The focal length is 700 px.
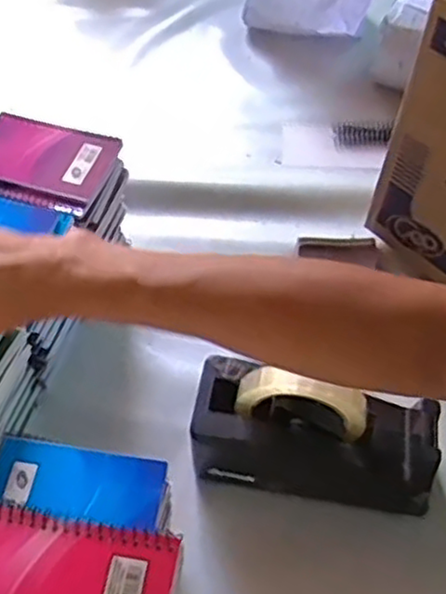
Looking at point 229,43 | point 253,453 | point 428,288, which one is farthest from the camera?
point 229,43

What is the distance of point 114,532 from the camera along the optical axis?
38.7 centimetres

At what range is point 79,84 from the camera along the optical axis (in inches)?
47.34

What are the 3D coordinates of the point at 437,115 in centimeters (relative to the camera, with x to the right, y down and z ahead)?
(19.1, -16.3, 61.4)

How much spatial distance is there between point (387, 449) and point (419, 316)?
0.249 metres

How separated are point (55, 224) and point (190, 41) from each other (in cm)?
64.1

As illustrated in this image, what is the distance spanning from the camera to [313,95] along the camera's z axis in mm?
983

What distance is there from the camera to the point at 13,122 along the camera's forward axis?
68.4 centimetres

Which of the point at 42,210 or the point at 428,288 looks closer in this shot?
the point at 428,288

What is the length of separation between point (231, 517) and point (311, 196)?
1.300 ft

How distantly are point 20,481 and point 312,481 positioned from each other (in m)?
0.233

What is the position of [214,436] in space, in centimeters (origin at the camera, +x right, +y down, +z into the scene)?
(-0.7, 11.0, 57.0)

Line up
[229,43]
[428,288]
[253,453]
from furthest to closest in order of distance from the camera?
[229,43]
[253,453]
[428,288]

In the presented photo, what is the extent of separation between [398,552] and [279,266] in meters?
0.340

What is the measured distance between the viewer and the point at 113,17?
44.26 inches

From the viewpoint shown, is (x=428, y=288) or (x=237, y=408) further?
(x=237, y=408)

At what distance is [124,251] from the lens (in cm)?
37.9

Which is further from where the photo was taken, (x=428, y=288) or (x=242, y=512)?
(x=242, y=512)

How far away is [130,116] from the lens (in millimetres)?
1222

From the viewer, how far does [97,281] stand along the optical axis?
1.164 feet

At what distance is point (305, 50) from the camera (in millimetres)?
1038

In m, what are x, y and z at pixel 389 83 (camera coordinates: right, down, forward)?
(0.230, -0.297, 0.944)

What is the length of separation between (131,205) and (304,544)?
41.2cm
